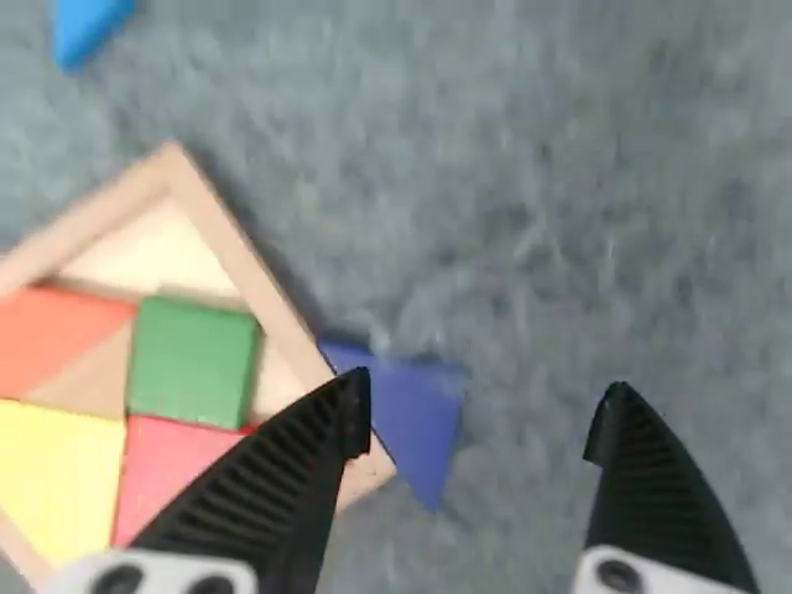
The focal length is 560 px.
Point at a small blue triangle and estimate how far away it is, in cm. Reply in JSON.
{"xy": [416, 407], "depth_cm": 18.8}
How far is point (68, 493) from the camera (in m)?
0.188
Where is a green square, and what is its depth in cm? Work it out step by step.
Position in the image: (193, 352)
Opposite edges: (133, 352), (254, 372)
Size in pixels = √((254 - 133)² + (372 - 352)²) = 123 px
True size ≈ 3.9 cm
Distance from the camera = focal length × true size / size in pixels = 560 × 3.9 / 123 = 17.8 cm
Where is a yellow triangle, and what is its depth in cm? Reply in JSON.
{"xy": [58, 457], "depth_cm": 18.7}
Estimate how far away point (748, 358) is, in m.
0.191
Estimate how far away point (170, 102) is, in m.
0.177
